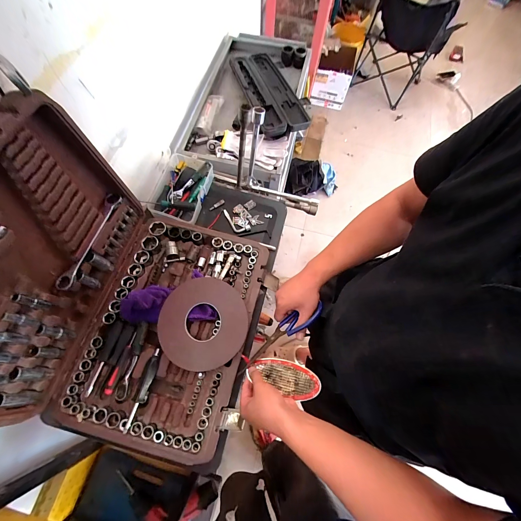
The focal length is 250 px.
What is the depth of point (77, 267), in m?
0.503
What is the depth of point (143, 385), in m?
0.477
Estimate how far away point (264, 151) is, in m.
0.806
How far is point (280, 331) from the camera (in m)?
0.505
